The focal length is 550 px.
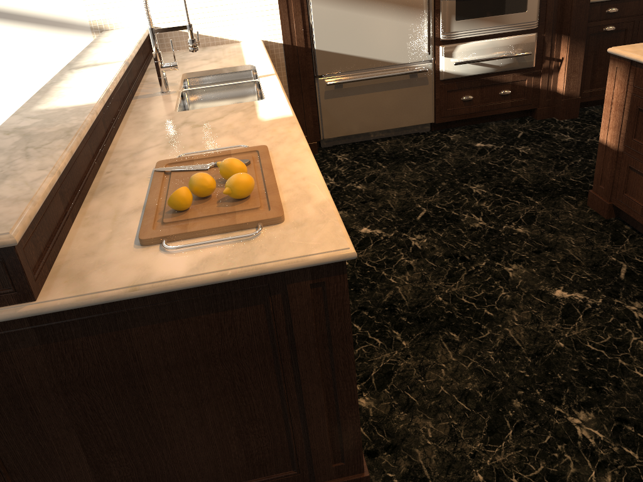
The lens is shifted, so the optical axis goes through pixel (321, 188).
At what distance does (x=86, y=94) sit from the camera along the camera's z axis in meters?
2.18

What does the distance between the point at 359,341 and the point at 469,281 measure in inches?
26.0

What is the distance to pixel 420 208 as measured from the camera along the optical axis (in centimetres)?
335

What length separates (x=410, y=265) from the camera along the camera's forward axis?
2.82 metres

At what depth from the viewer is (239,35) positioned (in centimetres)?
383

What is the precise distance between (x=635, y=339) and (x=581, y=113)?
2.75 meters

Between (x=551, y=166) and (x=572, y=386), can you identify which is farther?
(x=551, y=166)

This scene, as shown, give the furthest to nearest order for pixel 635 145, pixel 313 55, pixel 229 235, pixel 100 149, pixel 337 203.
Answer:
1. pixel 313 55
2. pixel 337 203
3. pixel 635 145
4. pixel 100 149
5. pixel 229 235

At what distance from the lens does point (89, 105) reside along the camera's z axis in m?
2.03

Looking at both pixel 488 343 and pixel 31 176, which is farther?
pixel 488 343

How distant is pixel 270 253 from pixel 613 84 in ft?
7.56

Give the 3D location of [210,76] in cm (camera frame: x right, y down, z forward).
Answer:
(-64, -65, 320)

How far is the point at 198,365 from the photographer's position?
4.72 ft

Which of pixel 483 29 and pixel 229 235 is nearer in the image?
pixel 229 235

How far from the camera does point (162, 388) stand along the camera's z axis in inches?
57.1

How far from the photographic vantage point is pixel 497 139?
4.22 meters

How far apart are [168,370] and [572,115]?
400 cm

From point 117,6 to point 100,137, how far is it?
75.1 inches

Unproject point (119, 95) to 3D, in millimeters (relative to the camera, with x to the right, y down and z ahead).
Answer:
(-918, -425, 2520)

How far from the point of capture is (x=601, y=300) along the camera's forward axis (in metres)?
2.45

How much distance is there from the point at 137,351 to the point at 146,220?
1.14ft

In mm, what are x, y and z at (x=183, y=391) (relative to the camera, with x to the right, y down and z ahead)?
(-366, 536, 1467)

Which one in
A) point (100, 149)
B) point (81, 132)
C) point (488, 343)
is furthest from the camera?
point (488, 343)
